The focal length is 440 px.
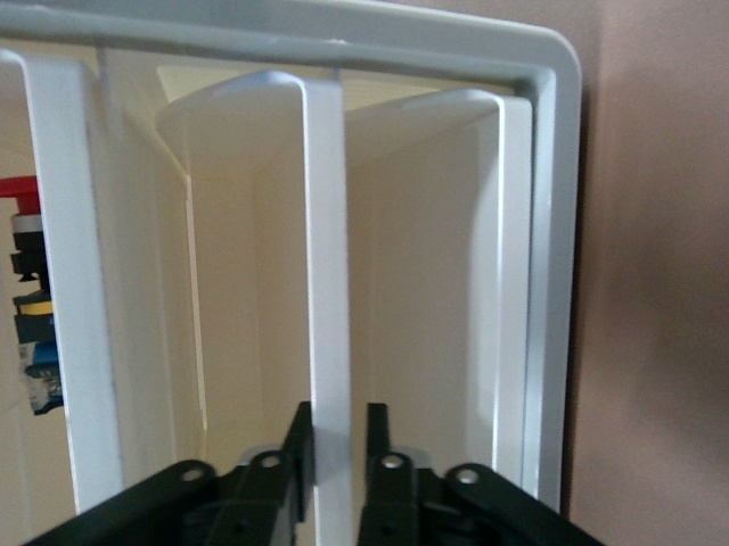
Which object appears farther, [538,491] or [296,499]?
[538,491]

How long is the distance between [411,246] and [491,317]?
0.237ft

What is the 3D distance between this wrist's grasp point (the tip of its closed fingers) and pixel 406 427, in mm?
92

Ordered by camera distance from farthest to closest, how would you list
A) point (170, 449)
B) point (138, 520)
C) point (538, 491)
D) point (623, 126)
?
point (170, 449) > point (538, 491) > point (623, 126) > point (138, 520)

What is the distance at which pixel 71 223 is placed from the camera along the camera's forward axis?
0.110 meters

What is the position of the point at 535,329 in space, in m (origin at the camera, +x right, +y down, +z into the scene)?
(0.061, 0.019, 0.159)

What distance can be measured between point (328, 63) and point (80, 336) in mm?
101

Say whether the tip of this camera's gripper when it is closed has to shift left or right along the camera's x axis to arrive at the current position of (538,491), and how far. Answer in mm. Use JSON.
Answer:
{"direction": "right", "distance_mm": 74}

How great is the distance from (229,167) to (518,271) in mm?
217

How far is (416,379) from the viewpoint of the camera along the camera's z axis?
232 mm

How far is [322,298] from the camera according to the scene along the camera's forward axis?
0.415 ft

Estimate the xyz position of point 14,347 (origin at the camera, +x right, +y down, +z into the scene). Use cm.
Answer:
(-18.8, 3.7, 23.2)

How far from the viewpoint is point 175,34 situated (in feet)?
0.365

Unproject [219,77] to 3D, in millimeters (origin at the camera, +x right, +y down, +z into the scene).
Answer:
(-47, -63, 138)

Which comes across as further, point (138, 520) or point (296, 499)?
point (296, 499)

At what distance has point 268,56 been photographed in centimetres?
12.2

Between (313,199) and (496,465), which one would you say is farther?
(496,465)

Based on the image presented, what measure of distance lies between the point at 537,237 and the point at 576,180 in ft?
0.081

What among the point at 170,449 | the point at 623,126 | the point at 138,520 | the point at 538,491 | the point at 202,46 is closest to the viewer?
the point at 138,520

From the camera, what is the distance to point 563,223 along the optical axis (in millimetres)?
155

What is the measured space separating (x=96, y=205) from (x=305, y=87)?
6.4 centimetres

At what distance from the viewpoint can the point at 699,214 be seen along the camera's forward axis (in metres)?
0.116

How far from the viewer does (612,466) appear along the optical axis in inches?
5.75

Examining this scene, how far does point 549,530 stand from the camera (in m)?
0.091

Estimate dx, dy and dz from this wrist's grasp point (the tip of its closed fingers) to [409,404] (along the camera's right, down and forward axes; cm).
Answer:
(3.3, 0.7, 7.7)

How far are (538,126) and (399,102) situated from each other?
4.9 cm

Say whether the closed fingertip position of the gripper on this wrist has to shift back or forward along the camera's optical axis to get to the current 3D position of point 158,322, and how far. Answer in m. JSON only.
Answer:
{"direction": "forward", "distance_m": 0.020}
